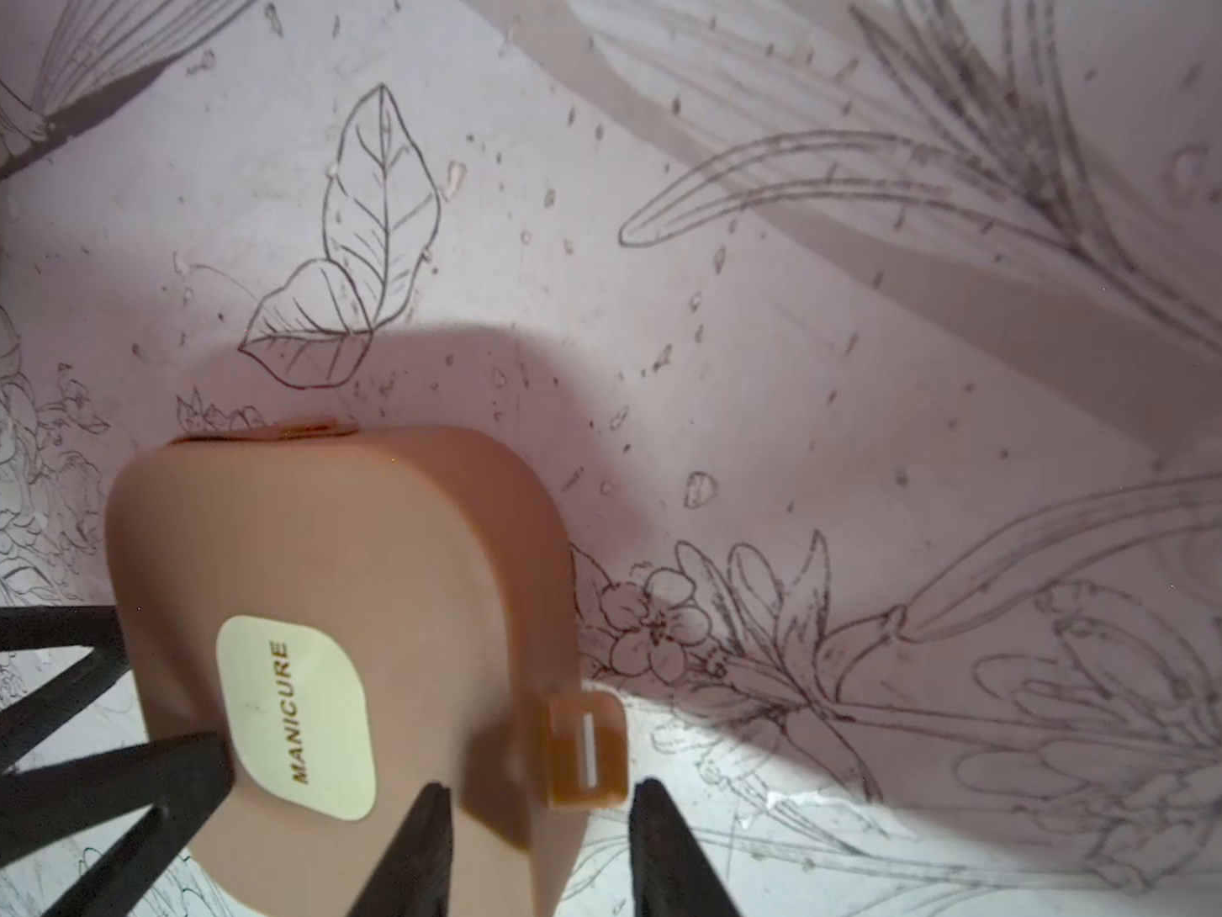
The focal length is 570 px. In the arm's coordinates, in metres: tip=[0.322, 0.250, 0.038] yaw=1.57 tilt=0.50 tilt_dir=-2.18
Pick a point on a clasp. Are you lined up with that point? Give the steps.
Clasp: pixel (584, 746)
Going straight down, the gripper lands at: (544, 815)
Error right in the picture ≈ 0.005 m
Error up in the picture ≈ 0.010 m
Picture right, in the arm's axes = (cos(yaw), sin(yaw)) = (cos(1.57), sin(1.57)) = (0.001, 1.000)
Picture up, in the arm's axes = (-sin(yaw), cos(yaw)) = (-1.000, 0.001)
Move = error right · picture right + error up · picture up = 0.005 · (0.001, 1.000) + 0.010 · (-1.000, 0.001) = (-0.010, 0.005) m
New position = tip + move = (0.322, 0.250) + (-0.010, 0.005) = (0.312, 0.255) m
Distance to move = √((-0.010)² + 0.005²) = 0.011 m
Lined up (within 0.02 m)? 0.011 < 0.02, so yes
